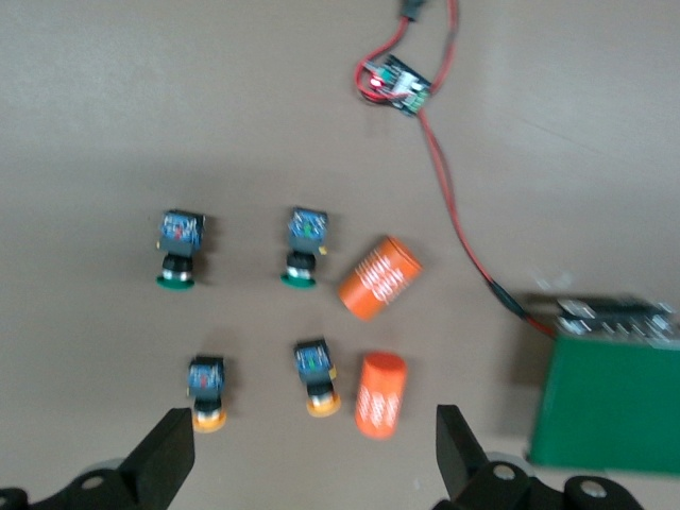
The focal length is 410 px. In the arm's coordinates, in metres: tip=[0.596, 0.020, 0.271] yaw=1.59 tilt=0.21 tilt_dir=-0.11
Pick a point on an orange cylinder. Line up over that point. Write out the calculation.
Orange cylinder: pixel (388, 270)
Spot straight below the gripper: (340, 239)
Gap right in the picture ≈ 0.047 m
Gap up in the picture ≈ -0.021 m
Picture right, in the arm's axes = (cos(yaw), sin(yaw)) = (cos(1.59), sin(1.59)) = (-0.019, 1.000)
Picture up, in the arm's axes = (-sin(yaw), cos(yaw)) = (-1.000, -0.019)
Move = gap right × picture right + gap up × picture up = 0.047 × (-0.019, 1.000) + (-0.021) × (-1.000, -0.019) = (0.020, 0.047) m
Goal = tip + move = (0.596, 0.020) + (0.020, 0.047) = (0.616, 0.067) m
Distance to move = √(0.020² + 0.047²) = 0.051 m
Lined up before moving (within 0.02 m)? 0.051 ≥ 0.02, so no
